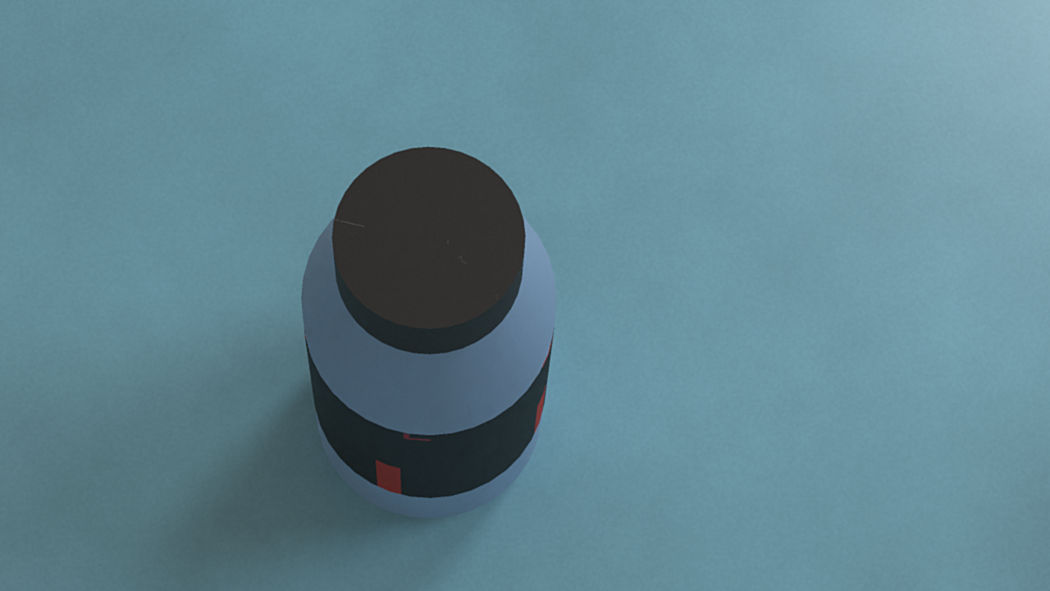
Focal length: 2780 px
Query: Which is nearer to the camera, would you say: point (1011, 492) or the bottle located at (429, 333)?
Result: the bottle located at (429, 333)
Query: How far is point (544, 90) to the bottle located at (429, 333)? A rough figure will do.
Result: approx. 123 mm
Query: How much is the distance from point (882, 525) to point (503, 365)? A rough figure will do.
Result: approx. 102 mm
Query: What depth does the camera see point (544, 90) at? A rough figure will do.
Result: approx. 541 mm
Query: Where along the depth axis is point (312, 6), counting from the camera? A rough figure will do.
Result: approx. 546 mm
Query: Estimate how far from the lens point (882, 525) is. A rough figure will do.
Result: approx. 515 mm
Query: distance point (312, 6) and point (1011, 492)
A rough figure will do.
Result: approx. 164 mm
